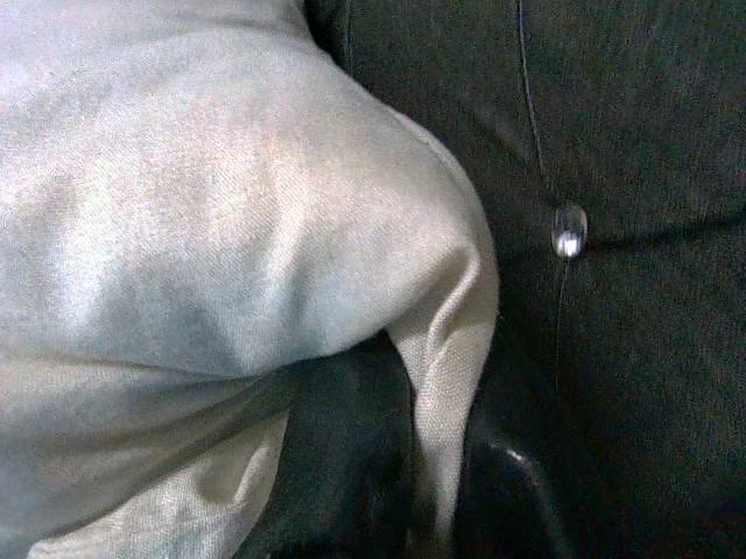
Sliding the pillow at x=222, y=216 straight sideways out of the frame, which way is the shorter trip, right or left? left
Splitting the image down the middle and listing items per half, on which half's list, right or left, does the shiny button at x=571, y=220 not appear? left
